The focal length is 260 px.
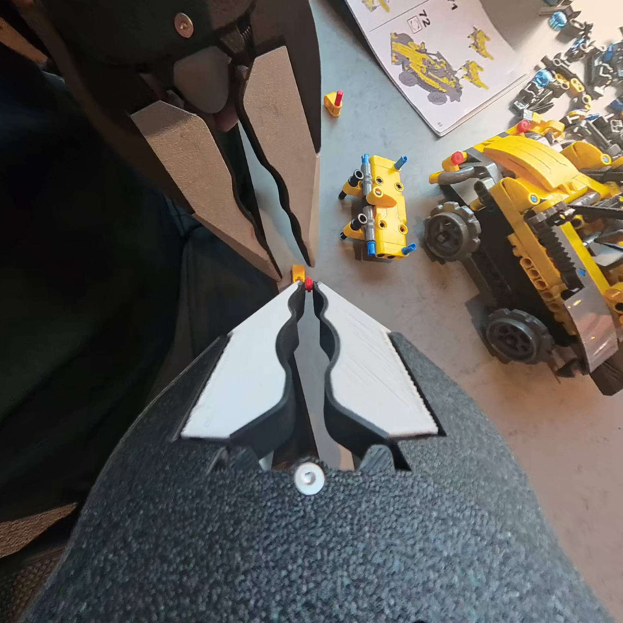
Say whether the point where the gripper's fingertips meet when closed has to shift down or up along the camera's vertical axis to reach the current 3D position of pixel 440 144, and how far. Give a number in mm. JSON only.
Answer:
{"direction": "up", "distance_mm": 122}

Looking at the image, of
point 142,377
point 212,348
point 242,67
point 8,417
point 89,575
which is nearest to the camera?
point 89,575

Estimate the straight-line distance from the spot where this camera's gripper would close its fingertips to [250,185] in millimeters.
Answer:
92

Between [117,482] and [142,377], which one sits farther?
[142,377]

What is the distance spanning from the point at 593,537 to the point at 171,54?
14.12 inches

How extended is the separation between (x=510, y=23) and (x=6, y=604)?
0.581 m

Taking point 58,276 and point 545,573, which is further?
point 58,276

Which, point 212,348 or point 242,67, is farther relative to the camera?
point 242,67

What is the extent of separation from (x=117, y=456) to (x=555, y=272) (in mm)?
216

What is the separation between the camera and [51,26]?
84mm

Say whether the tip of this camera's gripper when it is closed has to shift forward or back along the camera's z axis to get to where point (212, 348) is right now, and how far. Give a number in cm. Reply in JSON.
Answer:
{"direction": "back", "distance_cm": 6.3}

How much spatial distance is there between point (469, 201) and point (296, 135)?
15.3cm

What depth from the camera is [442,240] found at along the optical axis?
0.572 ft

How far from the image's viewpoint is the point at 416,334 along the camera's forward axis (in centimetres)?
18.4

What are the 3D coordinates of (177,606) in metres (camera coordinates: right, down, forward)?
(-0.019, 0.042, 0.037)

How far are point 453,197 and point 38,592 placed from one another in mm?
382

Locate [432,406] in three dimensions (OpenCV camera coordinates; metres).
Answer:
(0.033, 0.026, 0.071)

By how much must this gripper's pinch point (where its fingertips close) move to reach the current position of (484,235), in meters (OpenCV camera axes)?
(0.119, -0.038, 0.026)

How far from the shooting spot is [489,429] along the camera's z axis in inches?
2.57

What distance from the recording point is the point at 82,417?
179 millimetres

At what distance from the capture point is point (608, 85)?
246 millimetres

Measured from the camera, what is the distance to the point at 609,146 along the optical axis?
23.3cm

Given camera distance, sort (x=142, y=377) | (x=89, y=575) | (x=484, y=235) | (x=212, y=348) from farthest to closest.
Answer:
(x=142, y=377) → (x=484, y=235) → (x=212, y=348) → (x=89, y=575)

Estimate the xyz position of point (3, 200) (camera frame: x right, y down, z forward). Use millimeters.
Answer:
(-141, -51, 120)

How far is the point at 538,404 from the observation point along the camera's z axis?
190 millimetres

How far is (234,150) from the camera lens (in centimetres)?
19.0

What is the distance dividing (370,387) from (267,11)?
139 millimetres
